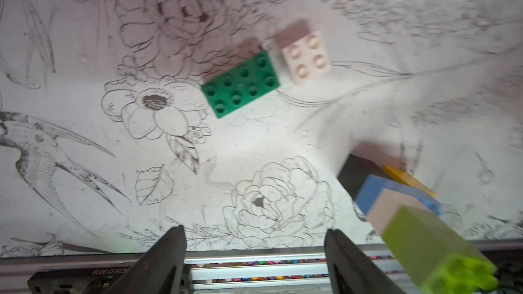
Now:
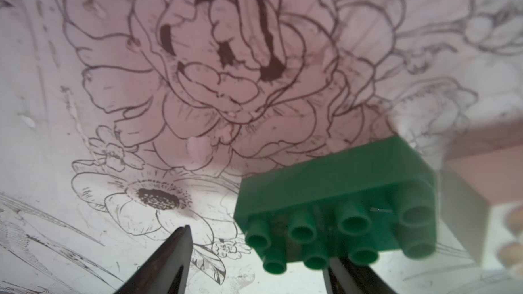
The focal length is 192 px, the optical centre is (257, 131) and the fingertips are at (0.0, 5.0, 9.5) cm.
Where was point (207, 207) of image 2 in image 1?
[183, 102]
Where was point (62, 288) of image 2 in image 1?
[71, 227]
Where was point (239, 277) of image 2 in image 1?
[207, 161]
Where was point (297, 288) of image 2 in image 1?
[244, 159]
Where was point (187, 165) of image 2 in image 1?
[171, 73]
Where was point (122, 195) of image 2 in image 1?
[133, 104]
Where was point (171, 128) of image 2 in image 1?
[162, 52]
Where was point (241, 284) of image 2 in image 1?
[209, 169]
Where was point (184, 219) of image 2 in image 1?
[170, 115]
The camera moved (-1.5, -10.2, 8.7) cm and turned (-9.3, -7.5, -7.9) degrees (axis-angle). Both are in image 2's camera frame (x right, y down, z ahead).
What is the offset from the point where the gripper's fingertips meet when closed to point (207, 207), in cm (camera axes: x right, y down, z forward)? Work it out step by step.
In image 1: (183, 102)
Lens distortion: small
With the camera's turn undone = (183, 102) rotated by (9.3, 7.5, 7.9) degrees = (215, 63)
Disparity in y = 63 - 207 = -144 px
Pixels from centre = 63 - 131 = -68 px
Depth = (focal length * move down - pixels from centre * move ahead) / disparity = (192 * (-10.2) - (-68) * 8.7) / (-144) = (-1958.4 - (-591.6)) / (-144) = -1366.8 / (-144) = 9.5 cm
Right of the camera ≈ -2.5 cm
Down from the camera ≈ 3.5 cm
From the fingertips = (right, down, depth) - fingertips = (-2.5, 3.5, 9.5) - (0.0, 5.0, 9.5) = (-2.5, -1.5, 0.0) cm
Between the fingers? maybe
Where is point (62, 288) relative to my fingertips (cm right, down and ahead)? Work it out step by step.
In image 1: (71, 227)
Lens distortion: small
With the camera's turn undone = (71, 227) rotated by (9.3, 7.5, 7.9) degrees = (115, 163)
Disparity in y = 163 - 288 = -125 px
Pixels from centre = 163 - 131 = 32 px
Depth = (focal length * move down - pixels from centre * move ahead) / disparity = (192 * (-10.2) - 32 * 8.7) / (-125) = (-1958.4 - 278.4) / (-125) = -2236.8 / (-125) = 17.9 cm
Right of the camera ≈ -18.3 cm
Down from the camera ≈ 13.9 cm
From the fingertips = (right, down, depth) - fingertips = (-18.3, 13.9, 17.9) - (0.0, 5.0, 9.5) = (-18.3, 8.9, 8.4) cm
Between the fingers? no
